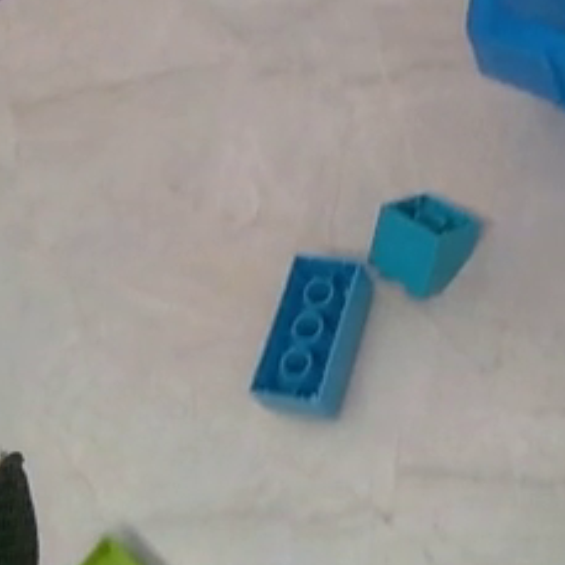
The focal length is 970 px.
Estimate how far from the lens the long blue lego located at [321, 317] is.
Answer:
Estimated at 40.3 cm.
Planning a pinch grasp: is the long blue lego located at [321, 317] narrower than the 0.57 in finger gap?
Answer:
No.
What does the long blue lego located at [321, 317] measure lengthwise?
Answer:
Probably 6.6 cm.
